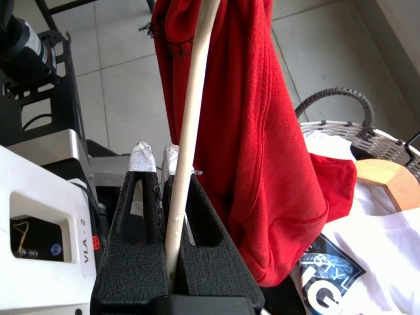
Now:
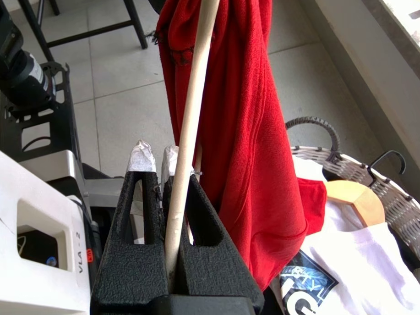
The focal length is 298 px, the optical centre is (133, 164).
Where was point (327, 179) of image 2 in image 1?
[356, 158]
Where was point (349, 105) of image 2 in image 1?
[380, 71]
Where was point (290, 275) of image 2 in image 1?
[311, 263]
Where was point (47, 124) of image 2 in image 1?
[48, 100]
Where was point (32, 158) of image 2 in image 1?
[32, 139]
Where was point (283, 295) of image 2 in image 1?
[304, 284]
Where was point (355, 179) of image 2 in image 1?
[388, 157]
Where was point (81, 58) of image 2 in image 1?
[85, 25]
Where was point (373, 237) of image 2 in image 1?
[408, 222]
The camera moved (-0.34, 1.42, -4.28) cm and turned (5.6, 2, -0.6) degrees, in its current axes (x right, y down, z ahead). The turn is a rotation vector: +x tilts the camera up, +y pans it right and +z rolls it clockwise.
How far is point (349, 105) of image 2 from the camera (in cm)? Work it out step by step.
Same point in image 1: (380, 71)
Lens distortion: small
Corrected for the turn = (380, 71) rotated by (-5.6, -2, 0.6) degrees = (358, 107)
Parallax in x = 358 - 349 = 9 px, too small to triangulate
Estimated depth ~ 94.3 cm
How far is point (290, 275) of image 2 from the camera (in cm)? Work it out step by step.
Same point in image 1: (311, 263)
Lens distortion: small
Corrected for the turn = (311, 263) rotated by (-5.6, -2, 0.6) degrees = (302, 296)
Parallax in y = 296 - 275 = 21 px
Pixels from centre = 296 - 164 = 132 px
Depth = (focal length * move down - pixels from centre * move ahead) / parallax = (298 * 1.42 - 132 * (-4.28)) / 21 = (423.16 - (-564.96)) / 21 = 988.12 / 21 = 47.1 cm
